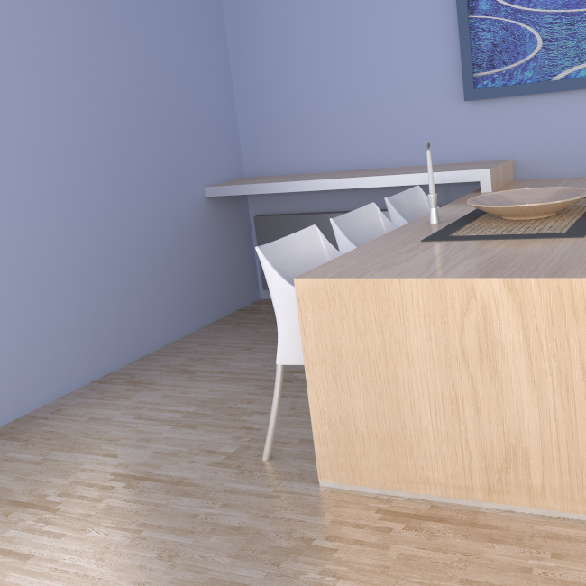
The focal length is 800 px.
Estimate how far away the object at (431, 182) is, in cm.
333.8
